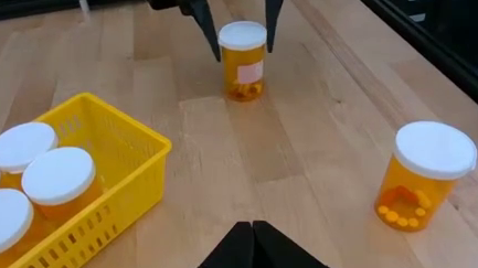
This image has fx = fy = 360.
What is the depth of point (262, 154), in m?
0.312
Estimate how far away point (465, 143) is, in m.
0.207
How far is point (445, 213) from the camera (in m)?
0.255
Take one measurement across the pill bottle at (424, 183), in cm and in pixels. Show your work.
Physical size ≈ 7.5 cm
Edges: (410, 231), (444, 123)
Apparent size = √((444 - 410)² + (231 - 123)²) = 113 px
